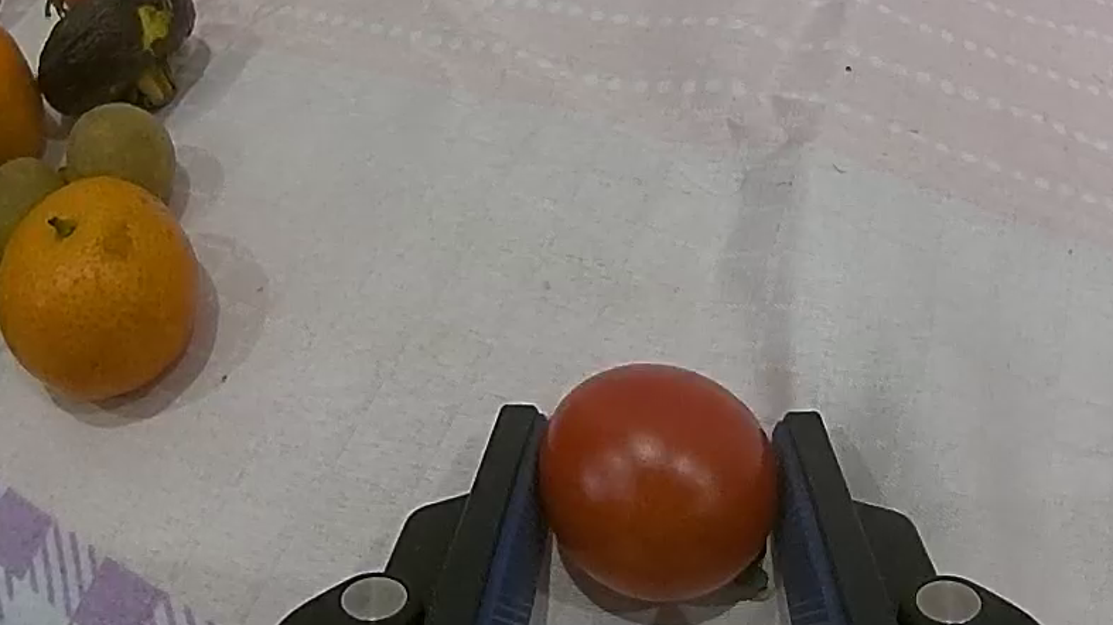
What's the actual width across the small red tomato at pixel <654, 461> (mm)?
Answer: 30 mm.
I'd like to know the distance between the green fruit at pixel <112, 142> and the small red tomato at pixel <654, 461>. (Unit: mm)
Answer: 120 mm.
